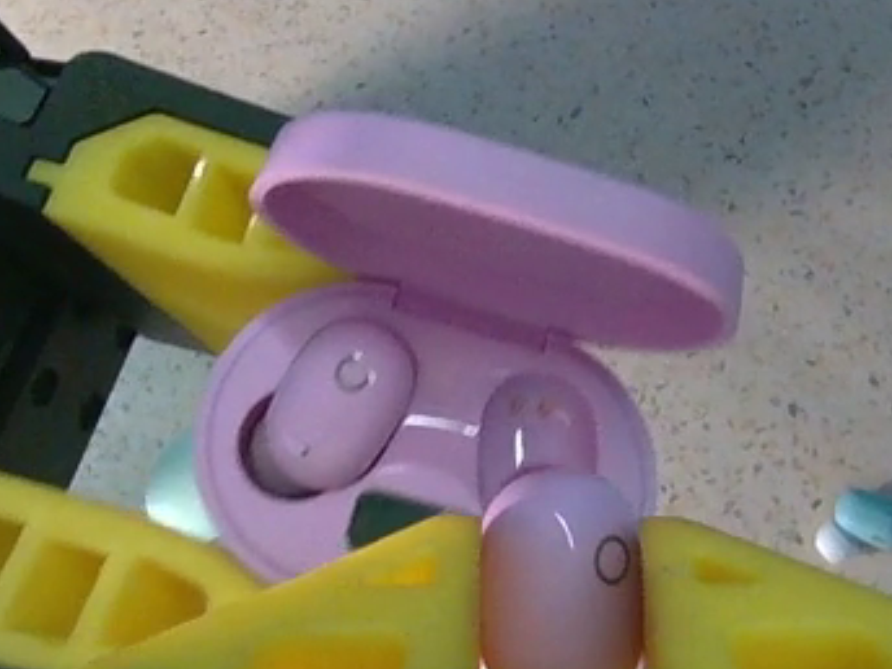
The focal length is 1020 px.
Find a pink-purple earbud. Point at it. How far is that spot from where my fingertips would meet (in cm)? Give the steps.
Where the fingertips would meet: pixel (563, 571), depth: about 9.3 cm
Pink-purple earbud: pixel (340, 403), depth: about 12.1 cm
Ahead = object depth - fingertip depth = 12.1 - 9.3 = 2.8 cm
Right of the fingertips: about -2.6 cm
Down from the fingertips: about -1.0 cm
Total distance = sqrt(ahead^2 + right^2 + down^2) = sqrt(2.8^2 + (-2.6)^2 + (-1.0)^2) = 3.9 cm
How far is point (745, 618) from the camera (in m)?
0.071
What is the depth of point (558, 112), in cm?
38.9
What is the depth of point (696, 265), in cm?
10.8
